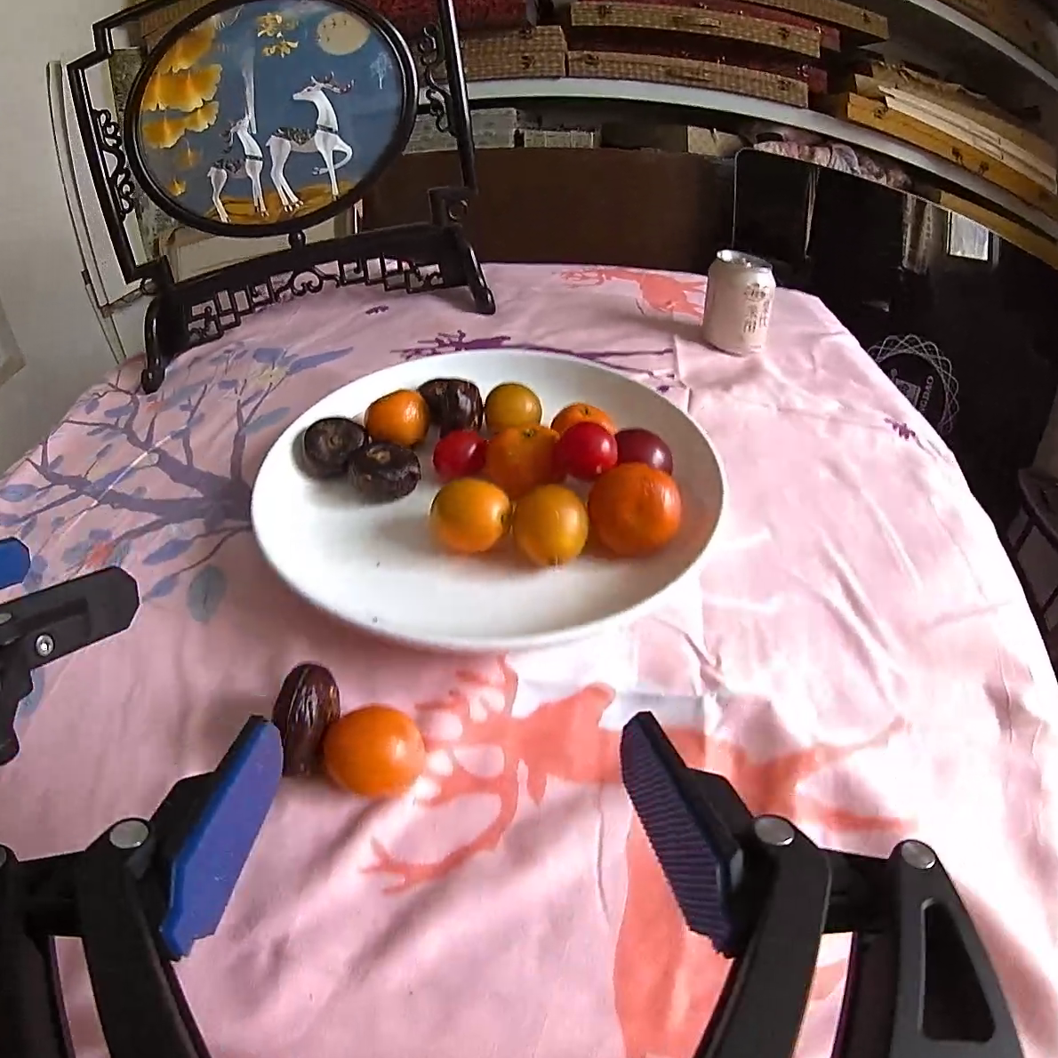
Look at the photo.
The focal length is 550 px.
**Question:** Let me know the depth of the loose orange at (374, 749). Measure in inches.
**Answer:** 7.4

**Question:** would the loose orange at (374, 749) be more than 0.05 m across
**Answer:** No.

